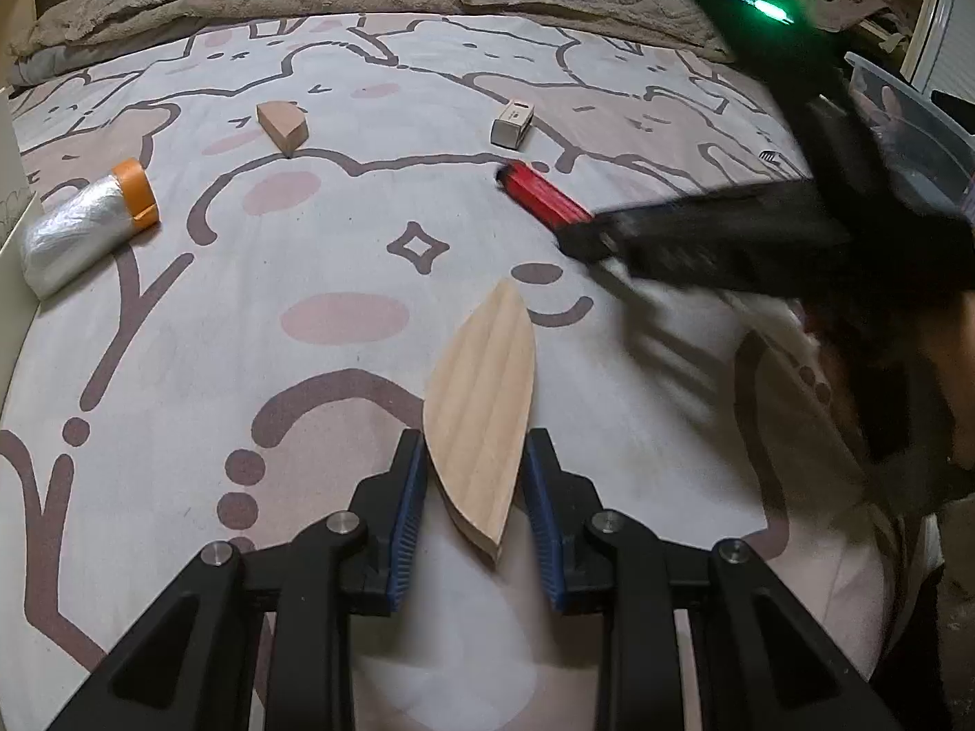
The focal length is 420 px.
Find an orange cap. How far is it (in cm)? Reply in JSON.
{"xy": [129, 172], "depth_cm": 15.5}
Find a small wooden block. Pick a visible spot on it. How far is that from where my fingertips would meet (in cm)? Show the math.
Where the fingertips would meet: pixel (470, 445), depth ≈ 13.1 cm
Small wooden block: pixel (480, 383), depth ≈ 12.3 cm
Ahead = object depth − fingertip depth = 12.3 − 13.1 = -0.8 cm
Right of the fingertips ≈ 0.3 cm
Down from the fingertips ≈ -2.1 cm
Distance = √(ahead² + right² + down²) = √((-0.8)² + 0.3² + (-2.1)²) = 2.3 cm
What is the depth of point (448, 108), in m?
0.302
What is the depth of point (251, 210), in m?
0.195
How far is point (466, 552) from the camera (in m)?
0.107
